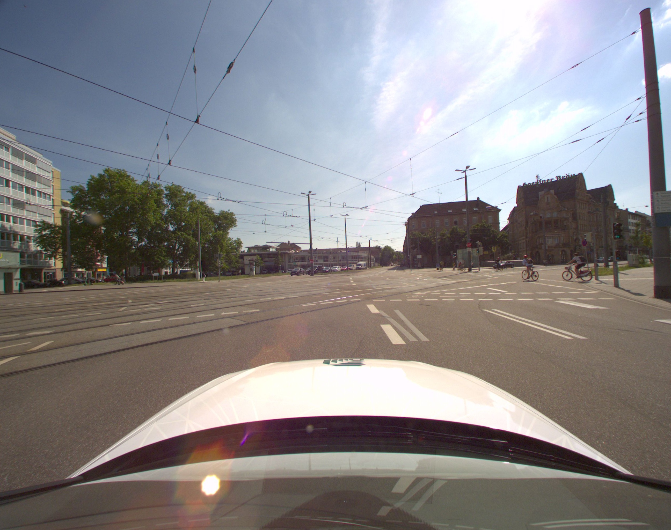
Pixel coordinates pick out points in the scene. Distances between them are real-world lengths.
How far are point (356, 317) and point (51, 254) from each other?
175 ft

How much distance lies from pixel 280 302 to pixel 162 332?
5012mm

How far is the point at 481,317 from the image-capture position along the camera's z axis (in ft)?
22.1

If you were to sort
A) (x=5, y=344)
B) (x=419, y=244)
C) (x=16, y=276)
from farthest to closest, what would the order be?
(x=419, y=244)
(x=16, y=276)
(x=5, y=344)

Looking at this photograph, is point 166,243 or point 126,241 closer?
point 126,241

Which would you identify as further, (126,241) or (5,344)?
(126,241)

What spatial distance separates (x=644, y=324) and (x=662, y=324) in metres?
0.39

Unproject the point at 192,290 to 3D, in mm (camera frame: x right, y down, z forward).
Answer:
(-12154, 2181, 20730)

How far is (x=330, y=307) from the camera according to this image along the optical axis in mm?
8933

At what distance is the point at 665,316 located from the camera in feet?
21.1

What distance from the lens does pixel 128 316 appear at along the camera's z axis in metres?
8.74

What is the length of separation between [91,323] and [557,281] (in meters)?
23.1

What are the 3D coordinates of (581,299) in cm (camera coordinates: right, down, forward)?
(886, 132, 920)

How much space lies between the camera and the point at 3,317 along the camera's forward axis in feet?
31.8

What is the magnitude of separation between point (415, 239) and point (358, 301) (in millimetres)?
62856

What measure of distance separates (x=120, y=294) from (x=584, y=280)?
32.7 meters

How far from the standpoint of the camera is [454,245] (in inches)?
2915

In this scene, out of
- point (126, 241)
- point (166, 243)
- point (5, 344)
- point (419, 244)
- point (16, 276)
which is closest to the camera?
point (5, 344)

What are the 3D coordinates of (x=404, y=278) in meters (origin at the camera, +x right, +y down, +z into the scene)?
(6.54, 1.47, 25.68)

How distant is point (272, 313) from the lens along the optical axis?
7.91 meters

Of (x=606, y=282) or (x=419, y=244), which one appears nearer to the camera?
(x=606, y=282)

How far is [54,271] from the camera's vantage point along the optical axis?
4863cm

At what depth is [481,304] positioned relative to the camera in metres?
8.71
